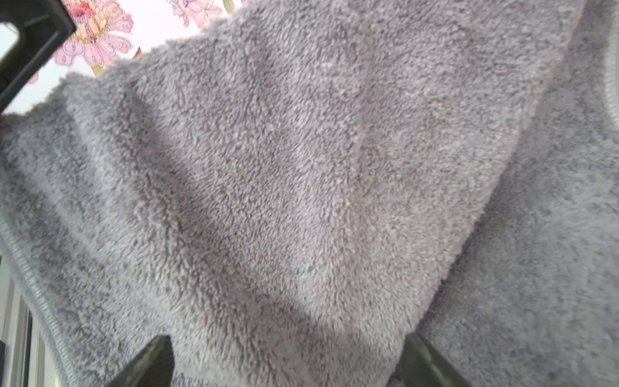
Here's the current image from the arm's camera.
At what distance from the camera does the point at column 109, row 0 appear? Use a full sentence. The camera sees the point at column 109, row 0 at a depth of 47.3 cm.
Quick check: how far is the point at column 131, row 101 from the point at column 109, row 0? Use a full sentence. The point at column 131, row 101 and the point at column 109, row 0 sit about 53.0 cm from each other.
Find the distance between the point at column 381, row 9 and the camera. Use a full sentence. In this image, the depth of the point at column 381, row 9 is roughly 11.7 cm.
